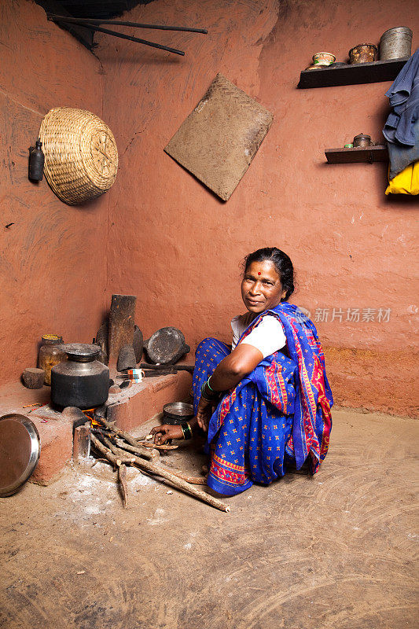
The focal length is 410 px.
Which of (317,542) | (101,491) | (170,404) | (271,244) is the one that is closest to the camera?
(317,542)

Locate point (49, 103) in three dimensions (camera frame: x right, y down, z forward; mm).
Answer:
(-1233, -1631, 3168)

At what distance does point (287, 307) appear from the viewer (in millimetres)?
2170

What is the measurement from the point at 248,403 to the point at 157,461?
2.50ft

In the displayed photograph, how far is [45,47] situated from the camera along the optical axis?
10.2 feet

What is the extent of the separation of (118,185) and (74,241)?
0.78m

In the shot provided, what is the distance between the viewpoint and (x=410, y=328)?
10.4 feet

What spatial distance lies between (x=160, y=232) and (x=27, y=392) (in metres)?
1.86

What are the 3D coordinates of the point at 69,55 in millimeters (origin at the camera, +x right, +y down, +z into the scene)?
(-1159, -2145, 3395)

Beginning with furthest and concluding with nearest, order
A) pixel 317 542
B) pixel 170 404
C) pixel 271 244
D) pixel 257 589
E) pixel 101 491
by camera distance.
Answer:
pixel 271 244 > pixel 170 404 > pixel 101 491 > pixel 317 542 > pixel 257 589

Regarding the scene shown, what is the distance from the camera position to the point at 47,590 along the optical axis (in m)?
1.39

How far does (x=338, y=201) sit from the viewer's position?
3.29 meters

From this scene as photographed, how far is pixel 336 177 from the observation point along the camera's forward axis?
129 inches

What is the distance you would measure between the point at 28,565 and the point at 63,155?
2.64 m

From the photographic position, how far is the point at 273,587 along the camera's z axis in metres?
1.45

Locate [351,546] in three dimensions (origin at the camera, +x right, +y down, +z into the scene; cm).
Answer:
(59, 96, 169)

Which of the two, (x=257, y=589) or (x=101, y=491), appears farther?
(x=101, y=491)

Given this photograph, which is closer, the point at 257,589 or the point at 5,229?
the point at 257,589

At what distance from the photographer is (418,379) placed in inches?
125

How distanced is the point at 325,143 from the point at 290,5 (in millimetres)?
1167

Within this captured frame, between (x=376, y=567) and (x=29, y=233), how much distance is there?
9.64 ft

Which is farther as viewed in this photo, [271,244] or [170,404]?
[271,244]

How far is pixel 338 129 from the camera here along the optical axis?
3.25 metres
